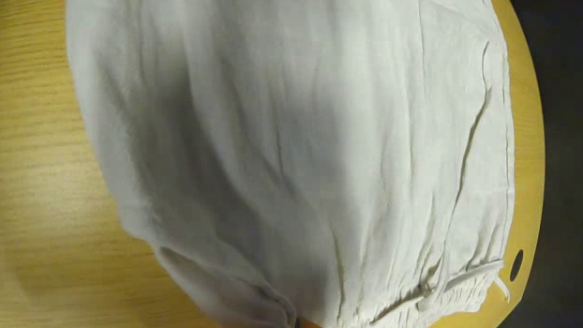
Q1. Is pixel (176,80) less than 10in out from the lens?
1: No
2: Yes
A1. 2

Q2. I'm trying to figure out if pixel (340,82) or pixel (46,155) is closer to the camera. Which?
1: pixel (340,82)
2: pixel (46,155)
A2. 2

Q3. how far pixel (249,68) from pixel (340,82)
(in inches) A rough figure will do.
A3. 2in

Q4. What's the range from the camera to pixel (249,68)?
1: 5in
2: 2in
A4. 1

